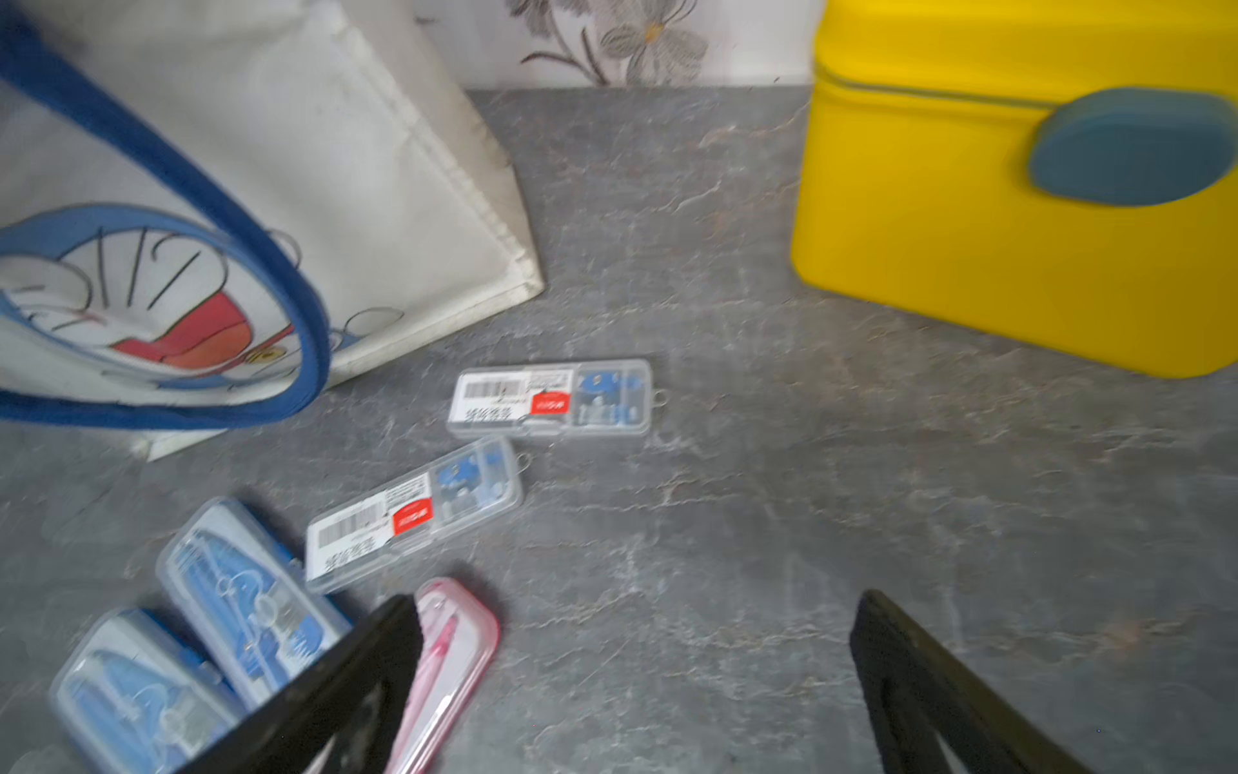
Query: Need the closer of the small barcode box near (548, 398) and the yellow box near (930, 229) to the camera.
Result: the yellow box
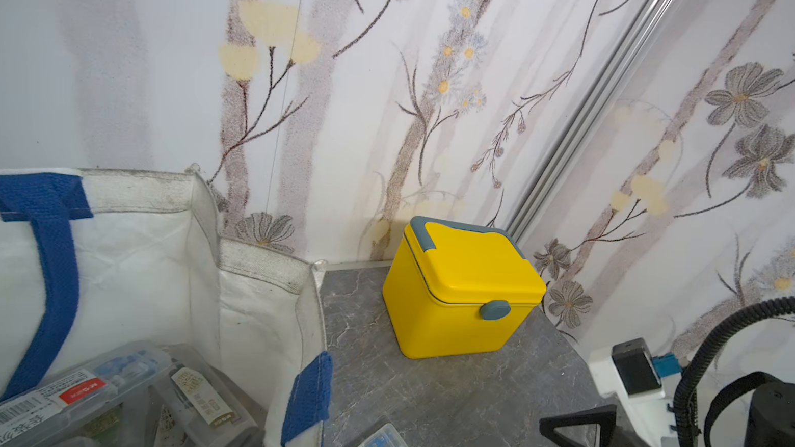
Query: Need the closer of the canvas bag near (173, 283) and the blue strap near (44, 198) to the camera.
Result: the blue strap
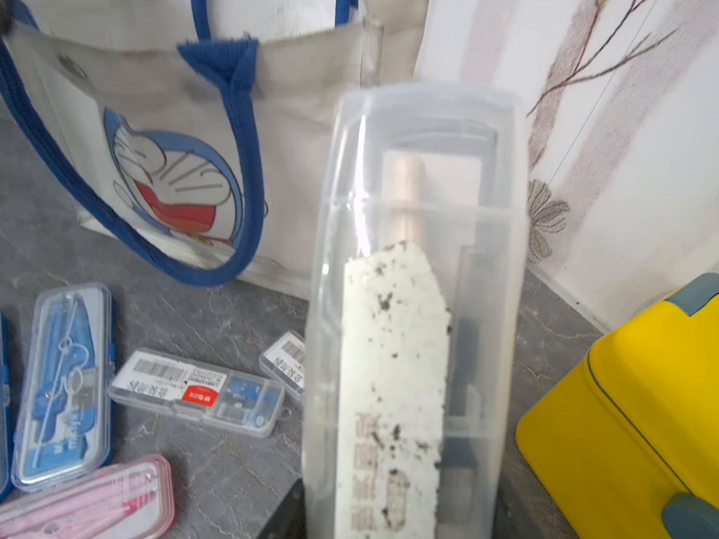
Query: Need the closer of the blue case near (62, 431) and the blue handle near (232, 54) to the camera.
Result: the blue handle
